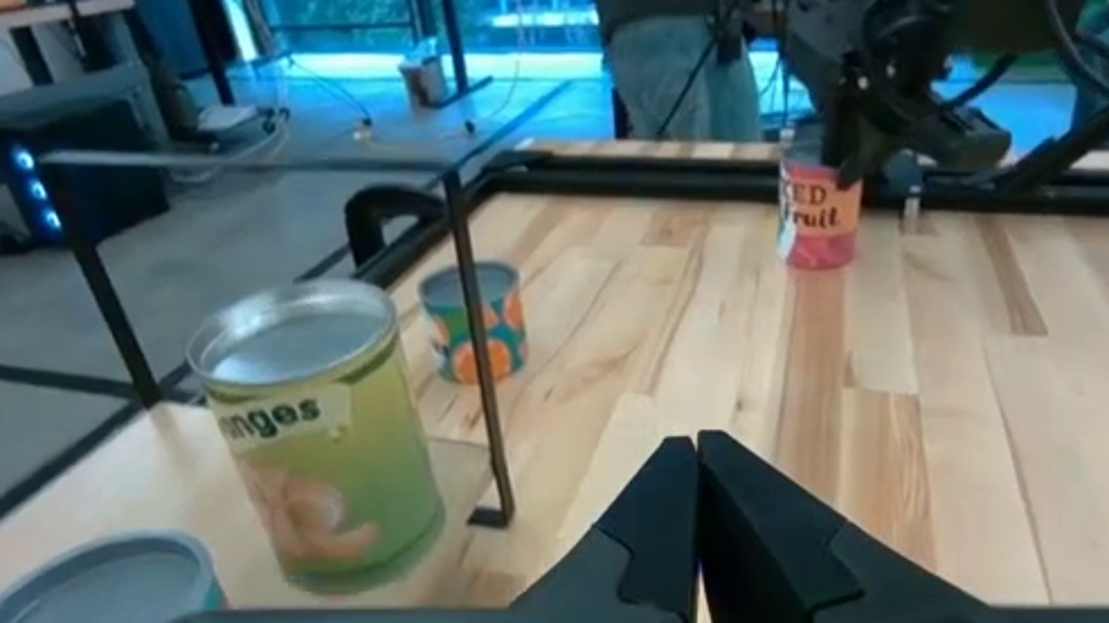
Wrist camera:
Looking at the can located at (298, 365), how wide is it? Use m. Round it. Around 0.06 meters.
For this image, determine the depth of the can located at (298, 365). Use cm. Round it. Around 23 centimeters.
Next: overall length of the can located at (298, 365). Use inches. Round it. Around 4 inches.
